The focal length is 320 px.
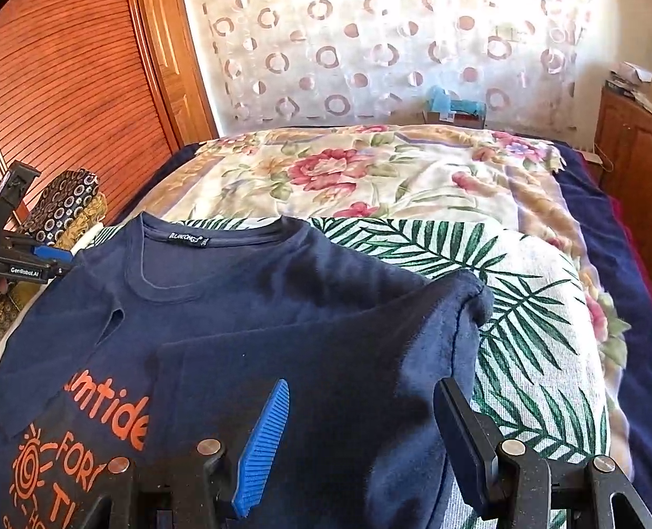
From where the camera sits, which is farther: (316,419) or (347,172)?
(347,172)

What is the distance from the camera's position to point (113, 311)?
0.767 ft

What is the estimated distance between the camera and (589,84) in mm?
1107

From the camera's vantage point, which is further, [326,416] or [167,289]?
[167,289]

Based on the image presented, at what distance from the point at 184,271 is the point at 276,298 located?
104 millimetres

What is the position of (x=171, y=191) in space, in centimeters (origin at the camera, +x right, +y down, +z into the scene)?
(-50.8, -24.7, 96.2)

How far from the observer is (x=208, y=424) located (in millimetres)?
149

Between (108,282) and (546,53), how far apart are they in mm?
1928

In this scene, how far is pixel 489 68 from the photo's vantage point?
1.31 m

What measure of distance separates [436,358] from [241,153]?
1.19 meters

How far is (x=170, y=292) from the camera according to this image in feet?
0.80

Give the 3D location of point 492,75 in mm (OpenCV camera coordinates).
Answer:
(820, -1024, 1331)

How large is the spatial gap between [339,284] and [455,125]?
1586 millimetres

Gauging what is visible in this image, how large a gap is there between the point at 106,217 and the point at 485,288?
105.1 centimetres

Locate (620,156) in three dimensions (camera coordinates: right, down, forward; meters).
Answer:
(1.415, -0.607, 1.047)

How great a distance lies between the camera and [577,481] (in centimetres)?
4.9

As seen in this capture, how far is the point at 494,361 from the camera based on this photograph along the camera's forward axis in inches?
5.97

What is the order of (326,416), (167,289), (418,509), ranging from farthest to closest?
(167,289), (326,416), (418,509)

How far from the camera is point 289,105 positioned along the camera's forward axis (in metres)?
1.79

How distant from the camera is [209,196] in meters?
0.97

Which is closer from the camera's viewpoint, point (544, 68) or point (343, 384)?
point (343, 384)

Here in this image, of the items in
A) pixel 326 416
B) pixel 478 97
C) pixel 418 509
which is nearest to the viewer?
pixel 418 509

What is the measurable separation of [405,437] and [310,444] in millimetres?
44
